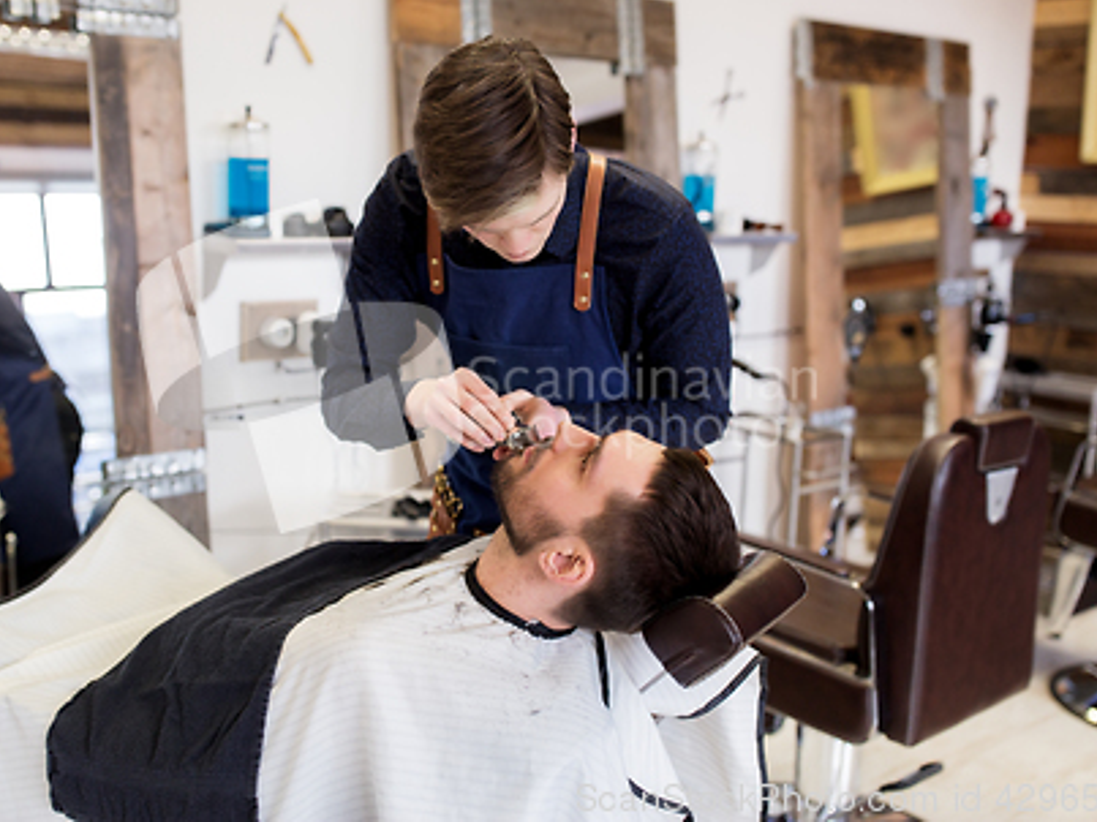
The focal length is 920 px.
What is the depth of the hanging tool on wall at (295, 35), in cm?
231.8
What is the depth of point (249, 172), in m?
2.254
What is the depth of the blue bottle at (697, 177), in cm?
298.0
